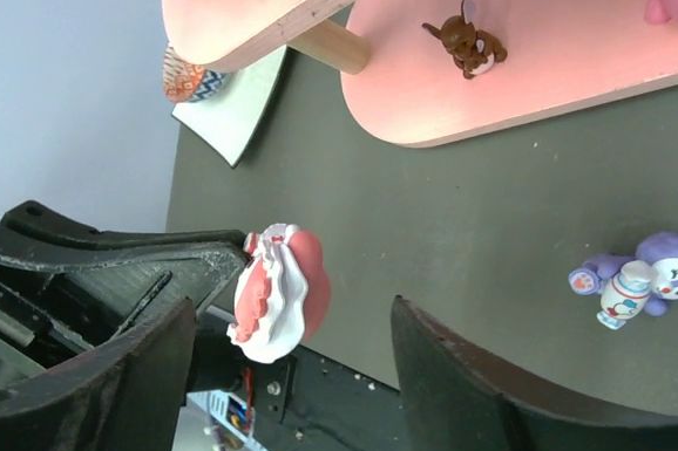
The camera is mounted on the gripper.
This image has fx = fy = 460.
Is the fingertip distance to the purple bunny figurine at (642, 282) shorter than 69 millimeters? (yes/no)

No

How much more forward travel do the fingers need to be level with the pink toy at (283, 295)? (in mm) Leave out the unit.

15

